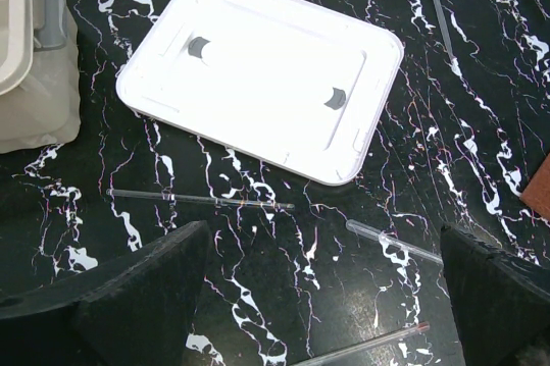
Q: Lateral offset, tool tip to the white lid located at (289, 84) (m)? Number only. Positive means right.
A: -0.046
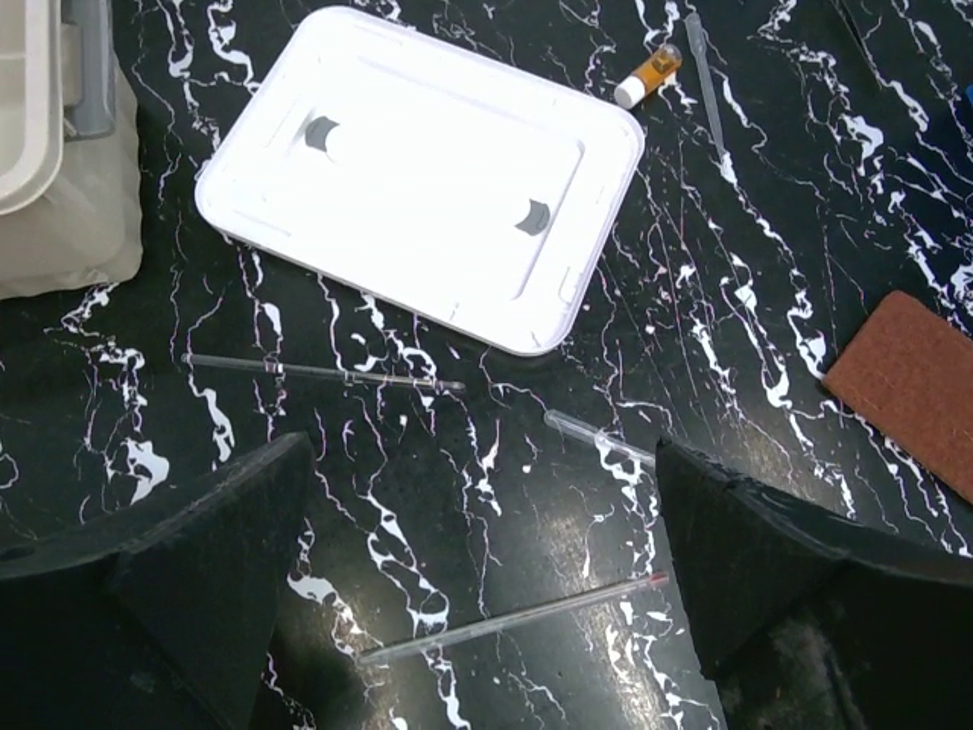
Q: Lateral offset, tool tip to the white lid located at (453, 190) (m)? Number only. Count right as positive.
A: -0.027
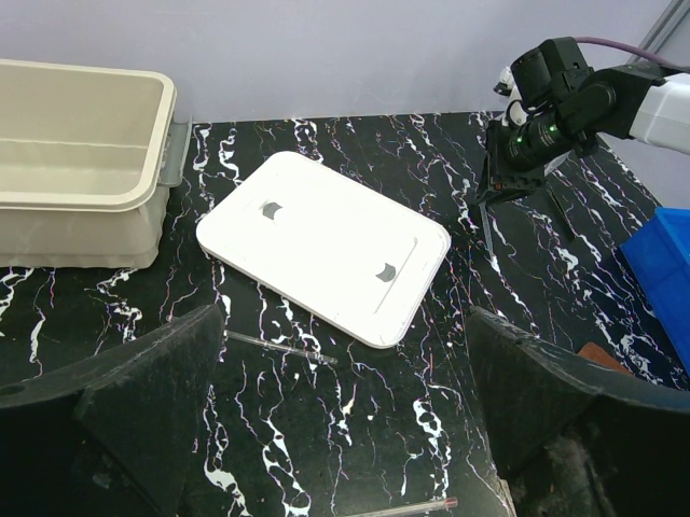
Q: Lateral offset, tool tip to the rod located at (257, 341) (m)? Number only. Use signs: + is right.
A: -0.100
